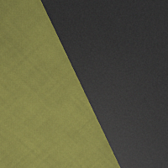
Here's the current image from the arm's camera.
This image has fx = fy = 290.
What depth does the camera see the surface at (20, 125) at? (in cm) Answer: ~17.2 cm
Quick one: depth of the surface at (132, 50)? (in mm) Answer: ~170 mm
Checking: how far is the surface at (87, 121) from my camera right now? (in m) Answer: ~0.177 m
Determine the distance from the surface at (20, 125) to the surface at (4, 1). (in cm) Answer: ~6.6 cm
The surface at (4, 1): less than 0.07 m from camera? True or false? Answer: False
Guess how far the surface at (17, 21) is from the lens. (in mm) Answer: ~160 mm
